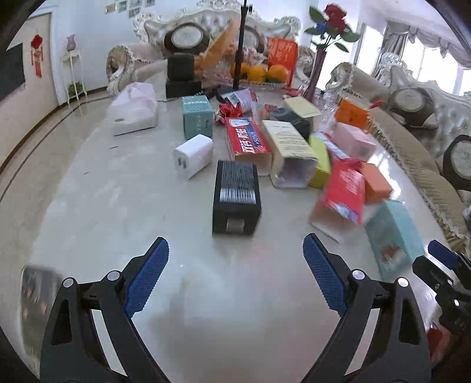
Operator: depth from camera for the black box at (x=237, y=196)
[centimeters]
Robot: I'd say 14.8cm.
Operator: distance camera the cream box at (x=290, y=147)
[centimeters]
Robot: Estimated at 20.1cm.
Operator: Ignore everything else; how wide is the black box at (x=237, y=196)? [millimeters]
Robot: I'd estimate 38mm.
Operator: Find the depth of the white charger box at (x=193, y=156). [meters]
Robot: Roughly 0.195m.
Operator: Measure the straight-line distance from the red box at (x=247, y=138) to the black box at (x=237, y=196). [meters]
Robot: 0.105m
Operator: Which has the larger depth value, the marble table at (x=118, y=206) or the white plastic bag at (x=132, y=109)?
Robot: The more distant is the white plastic bag.
